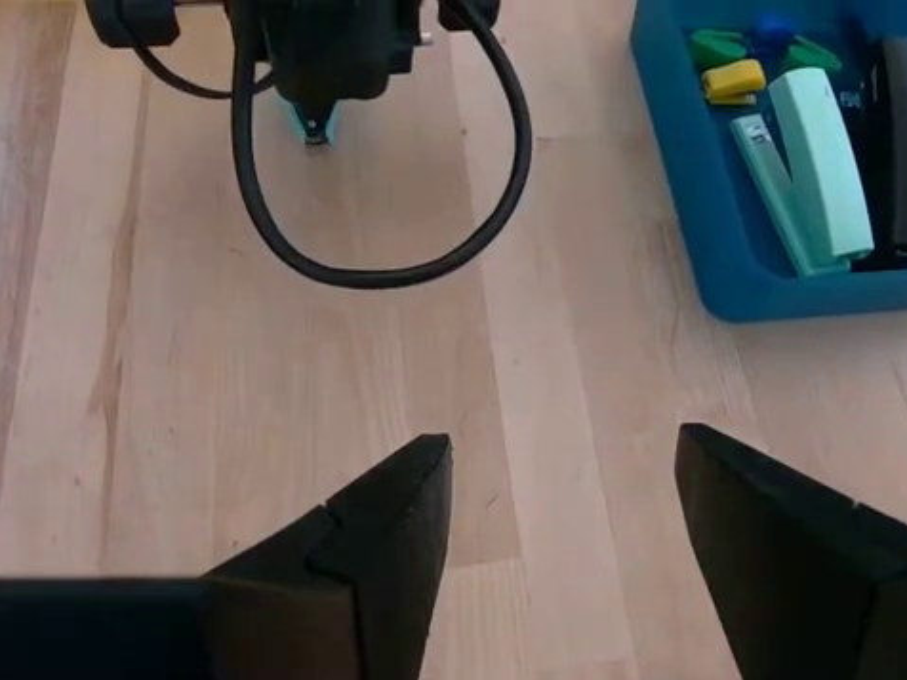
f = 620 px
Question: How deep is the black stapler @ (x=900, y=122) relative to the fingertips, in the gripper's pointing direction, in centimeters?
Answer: 29.4cm

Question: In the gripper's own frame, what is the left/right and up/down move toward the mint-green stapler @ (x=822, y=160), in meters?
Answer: 0.170m right / 0.030m up

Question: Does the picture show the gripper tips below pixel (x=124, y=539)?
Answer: no

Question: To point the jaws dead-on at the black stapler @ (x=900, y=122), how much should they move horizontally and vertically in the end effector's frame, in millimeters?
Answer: 227mm right / 50mm up

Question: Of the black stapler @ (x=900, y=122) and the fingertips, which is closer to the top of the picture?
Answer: the black stapler @ (x=900, y=122)

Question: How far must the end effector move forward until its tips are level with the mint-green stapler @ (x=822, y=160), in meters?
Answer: 0.267m

